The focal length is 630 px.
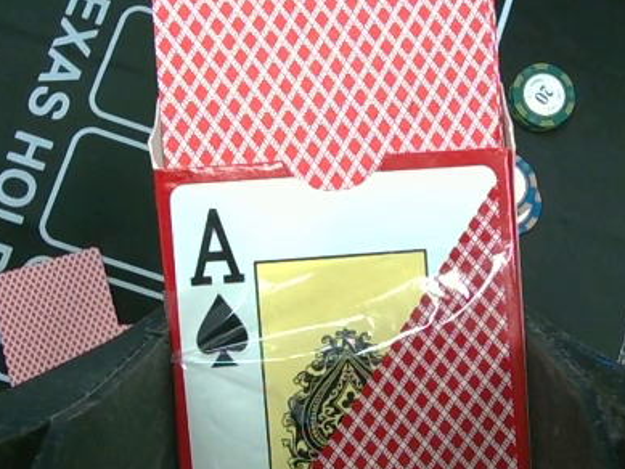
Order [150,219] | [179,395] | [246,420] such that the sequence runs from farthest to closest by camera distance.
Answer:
[150,219], [179,395], [246,420]

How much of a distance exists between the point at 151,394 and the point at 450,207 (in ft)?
0.196

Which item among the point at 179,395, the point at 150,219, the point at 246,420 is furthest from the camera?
the point at 150,219

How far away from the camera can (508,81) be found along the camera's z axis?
0.384 m

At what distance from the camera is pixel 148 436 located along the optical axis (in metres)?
0.096

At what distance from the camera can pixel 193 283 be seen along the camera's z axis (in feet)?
0.369

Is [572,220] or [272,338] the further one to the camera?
[572,220]

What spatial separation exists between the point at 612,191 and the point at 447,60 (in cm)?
30.9

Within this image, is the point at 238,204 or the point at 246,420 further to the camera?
the point at 238,204

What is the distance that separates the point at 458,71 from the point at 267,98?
0.036 m

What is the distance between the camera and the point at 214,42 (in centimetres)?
11.9

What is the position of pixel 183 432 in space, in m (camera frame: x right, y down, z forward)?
(-0.015, 0.024, 0.076)

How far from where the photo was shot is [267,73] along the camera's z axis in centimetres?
11.8

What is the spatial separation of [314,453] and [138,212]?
0.976 ft

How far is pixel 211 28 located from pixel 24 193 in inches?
11.44

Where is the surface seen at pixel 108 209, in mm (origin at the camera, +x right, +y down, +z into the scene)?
(-117, -14, 371)

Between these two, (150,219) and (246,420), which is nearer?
(246,420)

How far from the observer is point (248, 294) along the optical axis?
11.2cm

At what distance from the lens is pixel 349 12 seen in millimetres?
119

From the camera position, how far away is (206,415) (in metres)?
0.082

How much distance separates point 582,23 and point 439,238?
0.343 m

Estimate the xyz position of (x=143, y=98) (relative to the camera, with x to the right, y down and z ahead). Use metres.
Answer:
(-0.098, -0.080, 0.377)

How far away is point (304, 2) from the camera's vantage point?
0.119 metres
